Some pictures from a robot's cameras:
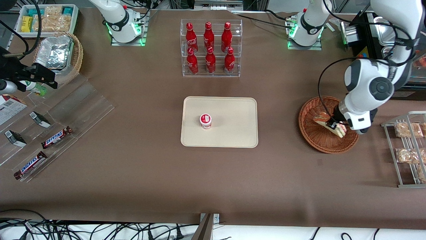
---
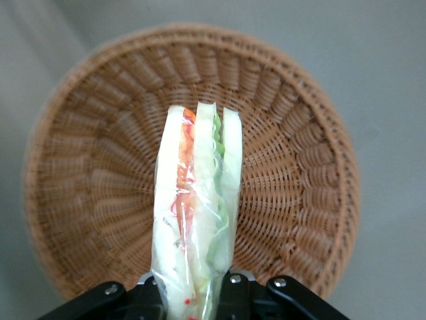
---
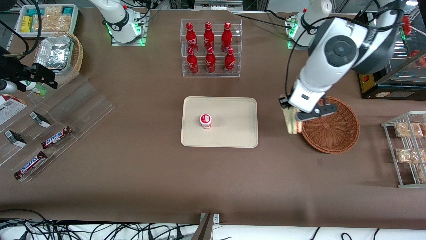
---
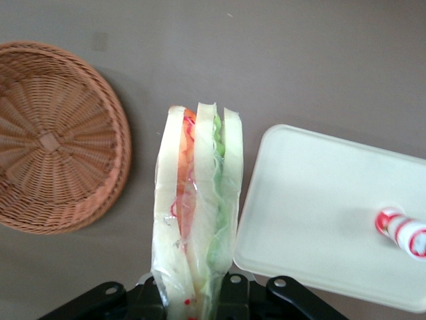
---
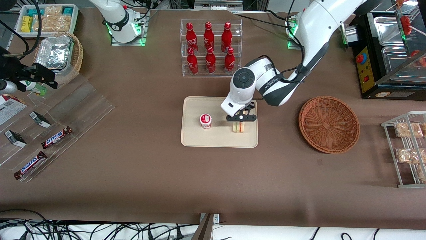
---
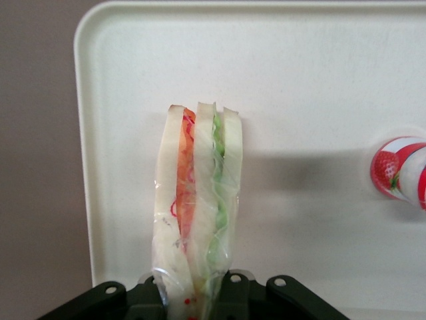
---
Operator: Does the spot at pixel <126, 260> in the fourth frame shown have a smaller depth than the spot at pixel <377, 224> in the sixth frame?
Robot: No.
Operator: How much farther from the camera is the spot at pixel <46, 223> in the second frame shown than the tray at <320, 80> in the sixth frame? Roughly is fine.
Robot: 0.05 meters.
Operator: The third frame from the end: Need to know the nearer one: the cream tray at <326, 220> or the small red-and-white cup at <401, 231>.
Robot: The small red-and-white cup.
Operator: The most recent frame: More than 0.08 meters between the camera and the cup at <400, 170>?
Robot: Yes.
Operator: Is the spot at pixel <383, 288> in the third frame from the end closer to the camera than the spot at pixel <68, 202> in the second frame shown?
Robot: No.
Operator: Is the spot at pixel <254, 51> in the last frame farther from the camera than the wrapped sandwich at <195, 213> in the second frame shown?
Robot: Yes.
